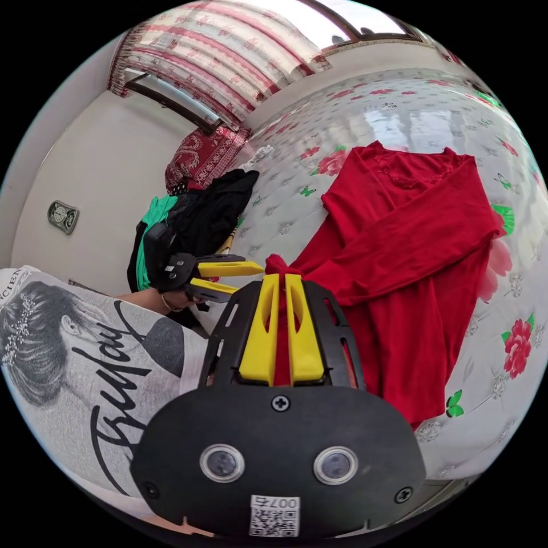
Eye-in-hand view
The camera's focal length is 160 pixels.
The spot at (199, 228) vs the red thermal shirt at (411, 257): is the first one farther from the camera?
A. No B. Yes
B
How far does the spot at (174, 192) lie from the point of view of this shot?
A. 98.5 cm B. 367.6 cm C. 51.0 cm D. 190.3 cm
D
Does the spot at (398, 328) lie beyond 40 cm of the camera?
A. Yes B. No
B
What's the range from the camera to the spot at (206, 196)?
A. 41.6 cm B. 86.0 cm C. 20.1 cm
B
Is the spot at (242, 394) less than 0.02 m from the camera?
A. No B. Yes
A
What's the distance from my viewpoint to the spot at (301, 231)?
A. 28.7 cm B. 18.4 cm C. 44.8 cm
C
